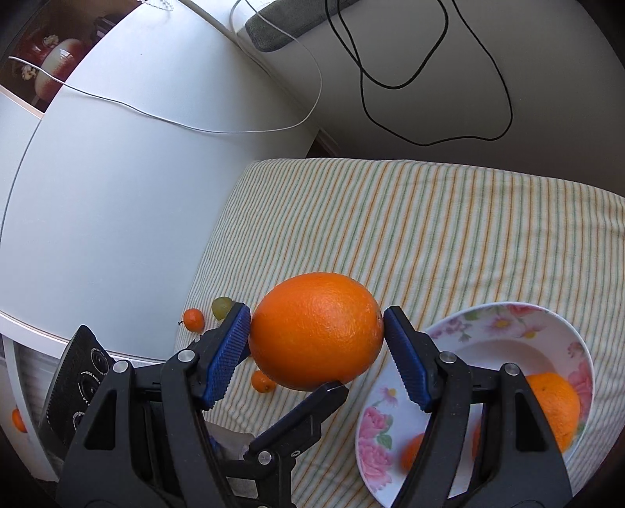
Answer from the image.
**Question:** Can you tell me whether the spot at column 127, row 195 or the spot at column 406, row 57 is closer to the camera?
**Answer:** the spot at column 406, row 57

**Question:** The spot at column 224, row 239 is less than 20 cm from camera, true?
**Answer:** no

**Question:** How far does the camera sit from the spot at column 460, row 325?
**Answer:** about 12.8 cm

